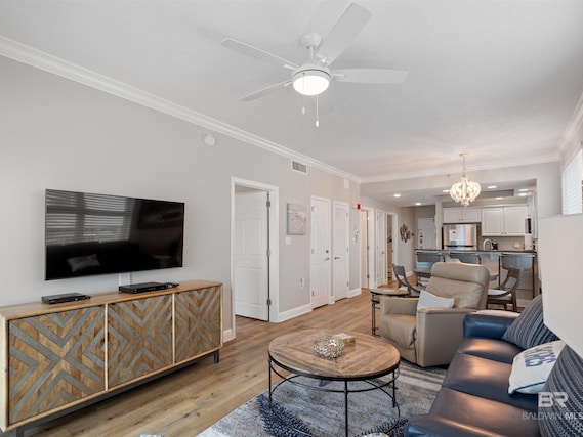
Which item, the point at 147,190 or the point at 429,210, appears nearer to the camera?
the point at 147,190

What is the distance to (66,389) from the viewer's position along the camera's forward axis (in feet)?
7.32

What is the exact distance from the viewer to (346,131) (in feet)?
14.1

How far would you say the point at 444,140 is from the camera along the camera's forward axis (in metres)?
4.72

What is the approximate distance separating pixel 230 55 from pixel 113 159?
4.67ft

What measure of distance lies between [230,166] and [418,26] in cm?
264

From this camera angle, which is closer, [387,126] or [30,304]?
[30,304]

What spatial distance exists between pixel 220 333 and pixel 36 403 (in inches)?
64.6

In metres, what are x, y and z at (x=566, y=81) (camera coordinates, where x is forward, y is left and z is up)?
(3.04, -2.41, 1.21)

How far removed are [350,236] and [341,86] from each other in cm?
459

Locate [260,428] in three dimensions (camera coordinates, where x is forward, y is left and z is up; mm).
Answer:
(2310, 215, -1453)

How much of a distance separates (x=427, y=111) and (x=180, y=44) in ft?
8.51

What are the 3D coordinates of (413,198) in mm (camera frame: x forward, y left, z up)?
(8548, -3056, 516)

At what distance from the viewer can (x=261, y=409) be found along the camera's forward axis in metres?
2.54

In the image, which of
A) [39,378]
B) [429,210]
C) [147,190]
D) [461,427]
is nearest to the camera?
[461,427]

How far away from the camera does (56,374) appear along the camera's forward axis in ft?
7.18

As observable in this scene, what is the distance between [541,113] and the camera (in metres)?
3.77

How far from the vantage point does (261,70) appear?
2729mm

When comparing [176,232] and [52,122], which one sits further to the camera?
[176,232]

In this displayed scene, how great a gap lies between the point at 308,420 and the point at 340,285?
4574 mm

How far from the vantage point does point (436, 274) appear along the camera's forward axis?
4087 millimetres

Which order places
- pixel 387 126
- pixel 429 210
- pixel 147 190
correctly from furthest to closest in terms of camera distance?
pixel 429 210 > pixel 387 126 > pixel 147 190

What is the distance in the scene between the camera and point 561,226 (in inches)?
20.1
